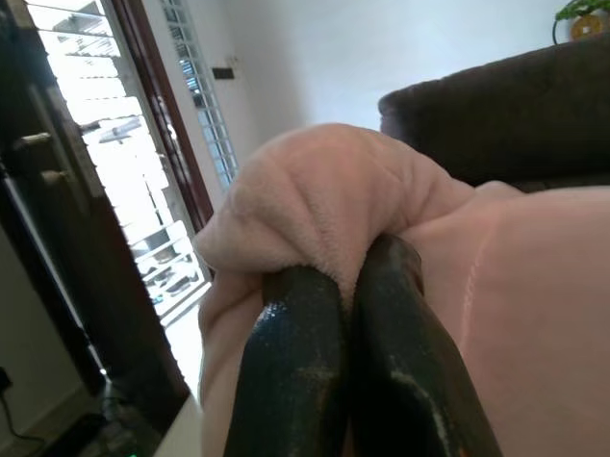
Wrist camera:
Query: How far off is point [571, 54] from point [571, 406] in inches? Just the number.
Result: 34.5
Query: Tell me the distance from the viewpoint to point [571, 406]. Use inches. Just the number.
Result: 3.0
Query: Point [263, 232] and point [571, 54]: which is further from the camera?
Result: point [571, 54]
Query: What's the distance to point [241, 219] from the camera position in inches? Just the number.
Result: 3.1
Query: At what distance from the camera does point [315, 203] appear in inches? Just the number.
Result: 3.0
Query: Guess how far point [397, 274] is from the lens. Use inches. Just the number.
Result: 2.9
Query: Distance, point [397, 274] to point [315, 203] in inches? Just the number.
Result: 0.8
